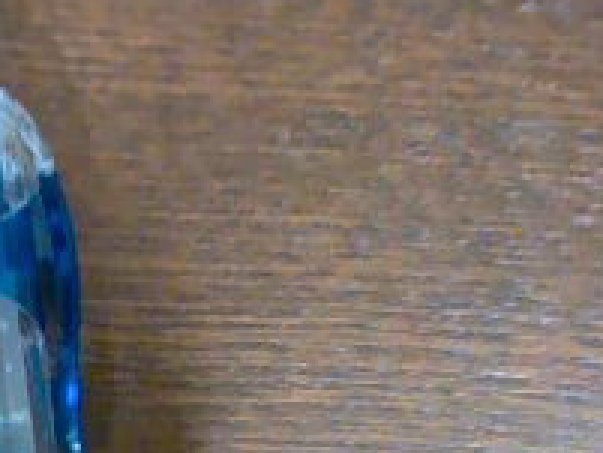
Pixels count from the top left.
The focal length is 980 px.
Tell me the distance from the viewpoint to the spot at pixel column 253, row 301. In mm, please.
Close to 120 mm.
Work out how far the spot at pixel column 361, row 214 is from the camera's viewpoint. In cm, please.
That's 12.4 cm.
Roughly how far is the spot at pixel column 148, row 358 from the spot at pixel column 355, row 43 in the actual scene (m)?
About 0.047 m.
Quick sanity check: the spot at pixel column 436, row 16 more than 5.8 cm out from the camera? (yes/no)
yes
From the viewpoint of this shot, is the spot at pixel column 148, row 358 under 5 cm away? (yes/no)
no
